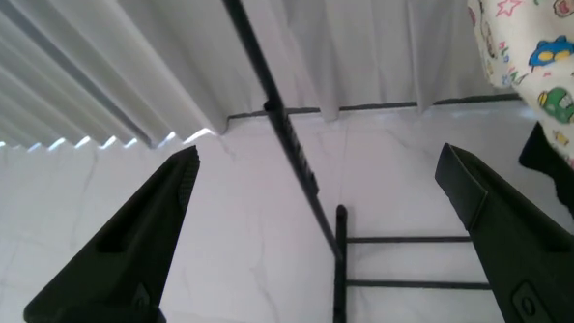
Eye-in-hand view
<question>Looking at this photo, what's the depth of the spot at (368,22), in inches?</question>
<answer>I'd say 42.9 inches.</answer>
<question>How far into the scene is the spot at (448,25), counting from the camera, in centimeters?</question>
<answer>It's about 104.9 centimeters away.</answer>
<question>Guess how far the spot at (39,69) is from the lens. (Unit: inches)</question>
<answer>Looks like 51.5 inches.</answer>
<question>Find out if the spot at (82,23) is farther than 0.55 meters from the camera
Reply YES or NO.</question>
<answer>YES</answer>
